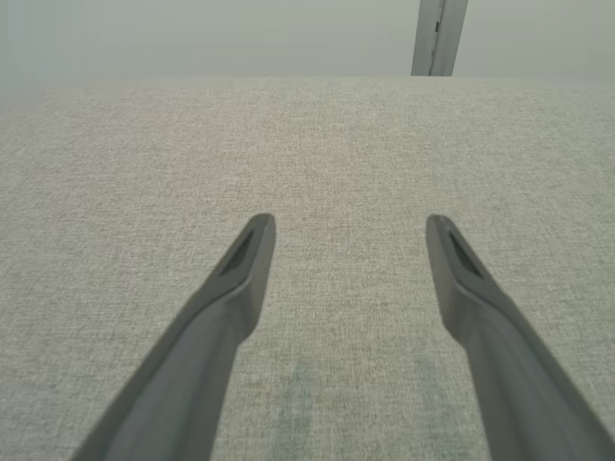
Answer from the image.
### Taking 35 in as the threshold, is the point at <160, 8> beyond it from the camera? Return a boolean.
false

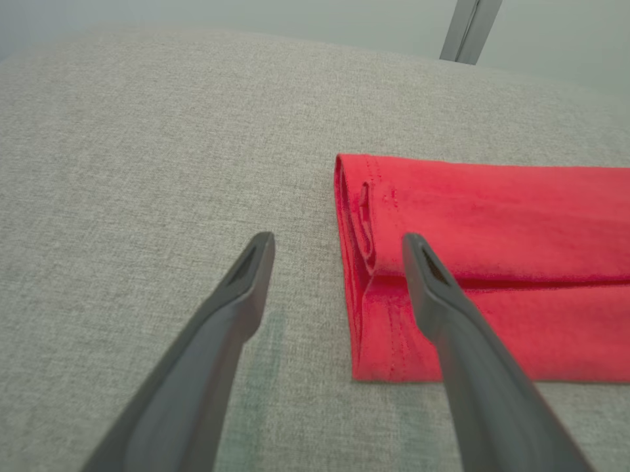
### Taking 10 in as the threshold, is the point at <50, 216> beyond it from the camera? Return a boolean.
false

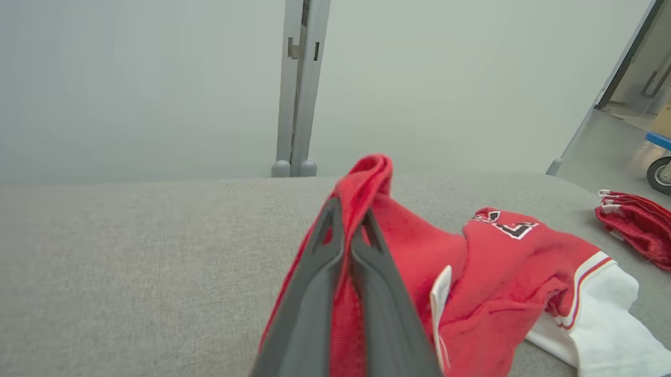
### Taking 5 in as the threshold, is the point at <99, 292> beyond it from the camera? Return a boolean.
true

